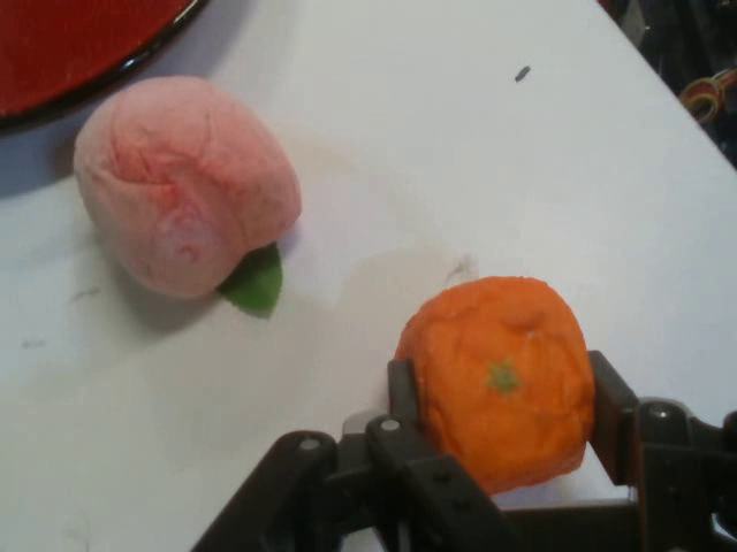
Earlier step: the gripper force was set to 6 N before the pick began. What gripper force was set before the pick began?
6 N

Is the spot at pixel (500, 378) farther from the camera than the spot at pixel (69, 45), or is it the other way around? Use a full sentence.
Of the spot at pixel (500, 378) and the spot at pixel (69, 45), the more distant from the viewpoint is the spot at pixel (69, 45).

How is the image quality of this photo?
The photo is evenly lit but a little soft and grainy.

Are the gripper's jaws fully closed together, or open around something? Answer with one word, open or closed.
Open

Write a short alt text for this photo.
Robot gripper and toy fruit on a white table

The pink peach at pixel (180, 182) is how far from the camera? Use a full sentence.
In camera coordinates, the pink peach at pixel (180, 182) has a depth of 0.209 meters.

